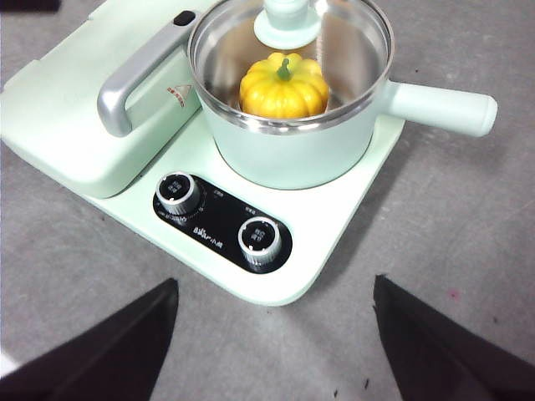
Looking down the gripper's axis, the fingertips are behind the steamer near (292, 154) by 172 millimetres.
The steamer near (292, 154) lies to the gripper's right.
